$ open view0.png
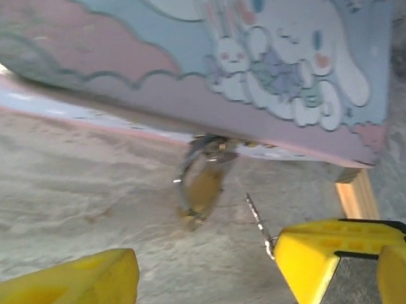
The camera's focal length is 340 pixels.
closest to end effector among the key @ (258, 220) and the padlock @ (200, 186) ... The padlock
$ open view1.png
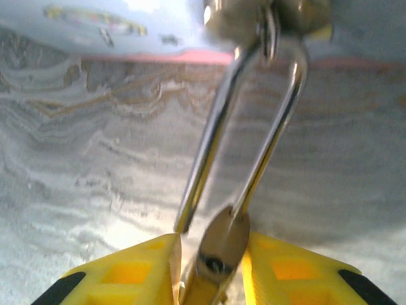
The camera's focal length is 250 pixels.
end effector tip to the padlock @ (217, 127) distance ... 0.044 metres
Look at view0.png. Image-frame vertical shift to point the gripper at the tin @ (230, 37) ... Up
